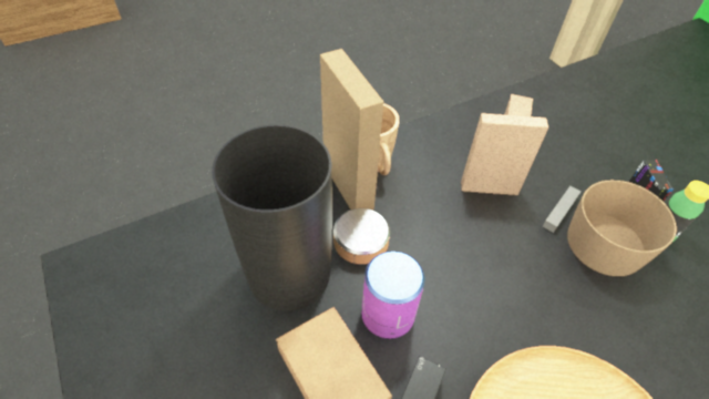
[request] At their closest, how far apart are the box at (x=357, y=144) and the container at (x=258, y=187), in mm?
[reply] 78
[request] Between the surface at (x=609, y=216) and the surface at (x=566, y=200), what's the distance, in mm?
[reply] 75
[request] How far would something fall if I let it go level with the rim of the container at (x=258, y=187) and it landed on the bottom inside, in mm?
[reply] 231
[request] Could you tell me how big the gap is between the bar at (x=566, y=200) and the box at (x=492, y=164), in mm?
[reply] 61
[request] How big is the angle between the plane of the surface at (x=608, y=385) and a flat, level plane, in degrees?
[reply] 34
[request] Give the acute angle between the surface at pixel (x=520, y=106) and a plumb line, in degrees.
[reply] 90
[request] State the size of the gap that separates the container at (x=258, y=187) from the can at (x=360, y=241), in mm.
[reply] 17
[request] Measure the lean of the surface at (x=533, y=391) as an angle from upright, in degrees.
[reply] 90
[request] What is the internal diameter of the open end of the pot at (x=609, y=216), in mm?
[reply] 127
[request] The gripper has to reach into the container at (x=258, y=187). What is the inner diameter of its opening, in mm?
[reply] 126
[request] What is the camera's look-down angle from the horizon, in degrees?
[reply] 51
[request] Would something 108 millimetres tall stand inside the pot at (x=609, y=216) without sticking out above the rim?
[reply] no
